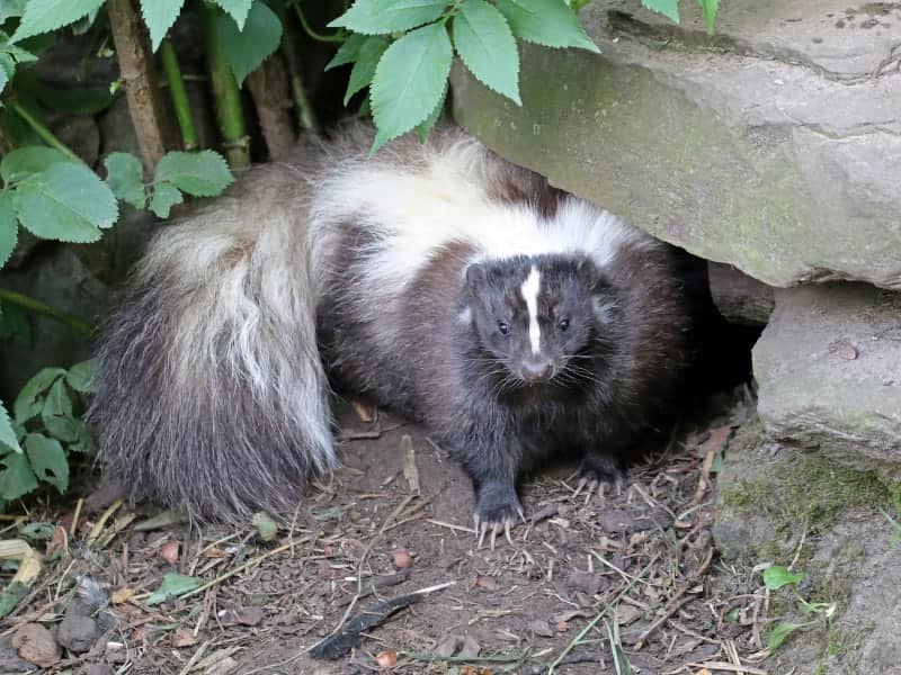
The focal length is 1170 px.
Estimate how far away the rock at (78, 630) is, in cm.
359.8
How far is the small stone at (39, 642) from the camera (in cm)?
355.9
